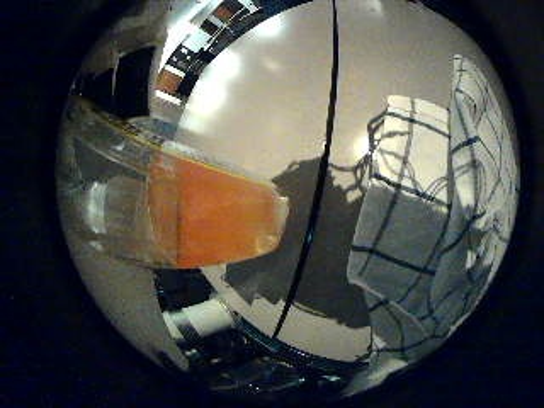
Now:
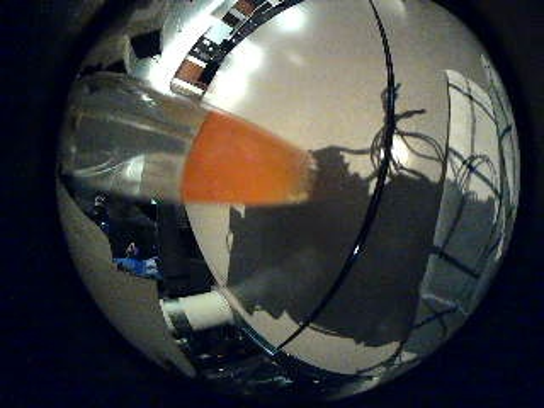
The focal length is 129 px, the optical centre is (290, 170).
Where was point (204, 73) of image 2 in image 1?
[184, 84]
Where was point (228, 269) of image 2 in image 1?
[223, 273]
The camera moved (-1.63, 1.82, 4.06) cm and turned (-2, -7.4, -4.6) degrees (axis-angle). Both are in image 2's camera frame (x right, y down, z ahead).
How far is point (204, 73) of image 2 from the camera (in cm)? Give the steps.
In image 1: (184, 84)
Lens distortion: too large to triangulate
Depth by eye ≈ 161.3 cm
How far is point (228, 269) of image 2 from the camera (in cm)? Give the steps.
In image 1: (223, 273)
Lens distortion: too large to triangulate
Depth by eye ≈ 14.2 cm
